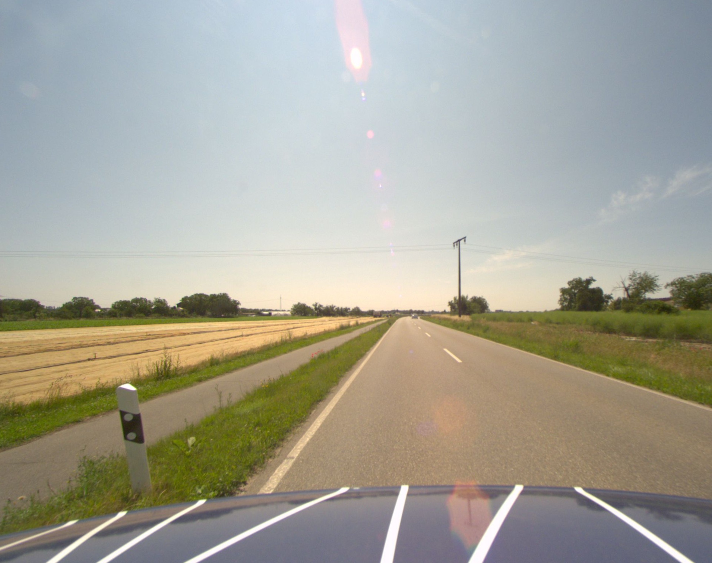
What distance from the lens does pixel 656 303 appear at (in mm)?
44868

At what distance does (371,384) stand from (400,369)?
200 centimetres

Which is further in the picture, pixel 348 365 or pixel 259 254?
pixel 259 254

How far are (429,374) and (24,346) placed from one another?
42302 millimetres

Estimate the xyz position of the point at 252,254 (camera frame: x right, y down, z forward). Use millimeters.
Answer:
(-12108, -3127, 44020)

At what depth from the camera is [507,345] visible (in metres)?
15.2

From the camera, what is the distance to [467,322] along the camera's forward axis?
36.0m

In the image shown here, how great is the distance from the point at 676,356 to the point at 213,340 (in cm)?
3516

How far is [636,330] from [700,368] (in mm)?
17469

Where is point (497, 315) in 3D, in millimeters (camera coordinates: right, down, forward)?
(19277, 4464, 43007)

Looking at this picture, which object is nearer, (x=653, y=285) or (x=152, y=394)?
(x=152, y=394)

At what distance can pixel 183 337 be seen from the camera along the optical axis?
132 feet

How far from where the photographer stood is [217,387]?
1075cm

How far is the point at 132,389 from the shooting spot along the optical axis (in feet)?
34.9

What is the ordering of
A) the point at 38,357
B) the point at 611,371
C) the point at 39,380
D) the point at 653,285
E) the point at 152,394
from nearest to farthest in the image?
the point at 611,371 → the point at 152,394 → the point at 39,380 → the point at 38,357 → the point at 653,285

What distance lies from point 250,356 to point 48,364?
12250mm

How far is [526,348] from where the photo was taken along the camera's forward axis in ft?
44.8

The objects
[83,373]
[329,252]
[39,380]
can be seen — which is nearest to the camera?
[39,380]

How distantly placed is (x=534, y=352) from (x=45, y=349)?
37.7 m

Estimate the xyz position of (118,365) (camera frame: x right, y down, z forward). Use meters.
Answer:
(-11.57, 4.27, 18.44)

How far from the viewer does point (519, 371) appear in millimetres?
8735

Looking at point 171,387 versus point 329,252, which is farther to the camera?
point 329,252

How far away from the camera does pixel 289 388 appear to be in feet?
26.2
